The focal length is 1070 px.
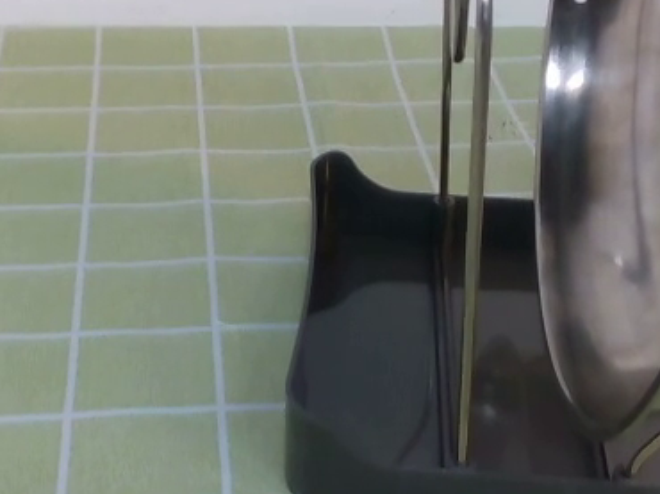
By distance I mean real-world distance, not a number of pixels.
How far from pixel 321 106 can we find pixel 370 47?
0.071 meters

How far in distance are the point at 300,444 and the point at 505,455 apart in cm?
6.8

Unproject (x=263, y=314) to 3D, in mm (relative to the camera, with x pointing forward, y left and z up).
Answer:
(386, 24, -24)

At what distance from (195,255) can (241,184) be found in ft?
0.178

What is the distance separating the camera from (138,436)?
1.096 ft

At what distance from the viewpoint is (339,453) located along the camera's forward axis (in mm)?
309

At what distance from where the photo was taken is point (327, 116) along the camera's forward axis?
507 mm

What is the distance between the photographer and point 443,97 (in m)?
0.490

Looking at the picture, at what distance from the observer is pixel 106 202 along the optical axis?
17.51 inches

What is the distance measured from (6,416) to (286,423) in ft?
0.299

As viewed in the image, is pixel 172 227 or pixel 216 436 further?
pixel 172 227

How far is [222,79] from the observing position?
1.763ft

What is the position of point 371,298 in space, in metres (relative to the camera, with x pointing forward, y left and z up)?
(0.403, -0.016, -0.019)

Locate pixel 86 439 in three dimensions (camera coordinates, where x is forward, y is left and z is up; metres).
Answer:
(0.332, 0.076, -0.060)

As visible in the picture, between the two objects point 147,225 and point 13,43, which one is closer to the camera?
point 147,225

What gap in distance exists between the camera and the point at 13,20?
577 millimetres

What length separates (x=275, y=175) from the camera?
46.4 cm

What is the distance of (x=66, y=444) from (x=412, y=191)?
0.193 meters

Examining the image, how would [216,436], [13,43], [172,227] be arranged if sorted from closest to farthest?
[216,436] → [172,227] → [13,43]

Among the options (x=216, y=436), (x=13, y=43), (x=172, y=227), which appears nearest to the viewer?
(x=216, y=436)

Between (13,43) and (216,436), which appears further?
(13,43)

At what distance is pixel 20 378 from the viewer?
35.5cm

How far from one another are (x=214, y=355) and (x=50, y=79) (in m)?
0.226
